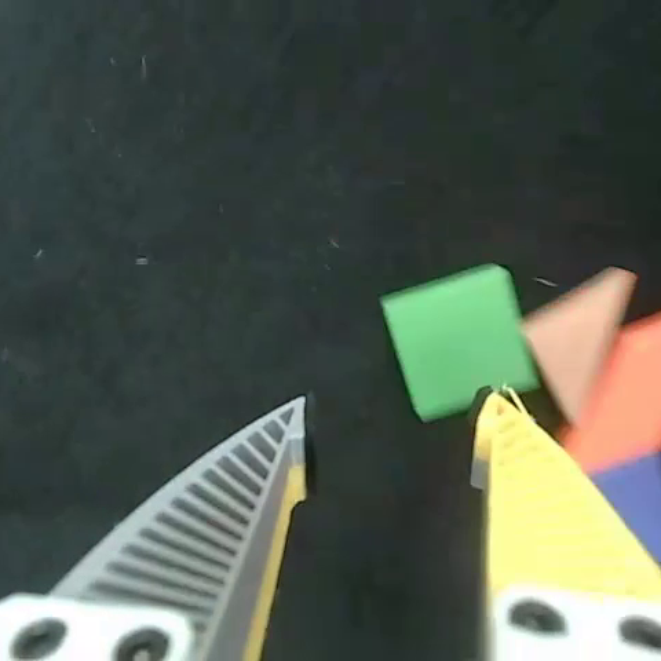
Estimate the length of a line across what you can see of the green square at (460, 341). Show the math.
Real size: about 3.4 cm
Endpoints: (397, 360), (519, 324)
Size in the image = sqrt((519 - 397)^2 + (360 - 324)^2) = 127 px
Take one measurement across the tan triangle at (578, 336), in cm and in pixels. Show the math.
Real size: about 2.3 cm
Endpoints: (530, 315), (608, 349)
Size in the image = sqrt((608 - 530)^2 + (349 - 315)^2) = 85 px
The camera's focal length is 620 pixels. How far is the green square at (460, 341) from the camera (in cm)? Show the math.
Depth = focal length * real size / size in the image = 620 * 3.4 / 127 = 16.6 cm
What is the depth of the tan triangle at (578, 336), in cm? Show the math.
Depth = focal length * real size / size in the image = 620 * 2.3 / 85 = 16.8 cm
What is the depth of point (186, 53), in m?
0.154
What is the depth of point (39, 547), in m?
0.186
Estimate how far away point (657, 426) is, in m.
0.181
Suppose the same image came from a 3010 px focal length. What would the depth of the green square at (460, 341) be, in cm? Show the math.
Depth = focal length * real size / size in the image = 3010 * 3.4 / 127 = 80.6 cm
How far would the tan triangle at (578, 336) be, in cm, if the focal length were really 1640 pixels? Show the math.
Depth = focal length * real size / size in the image = 1640 * 2.3 / 85 = 44.4 cm
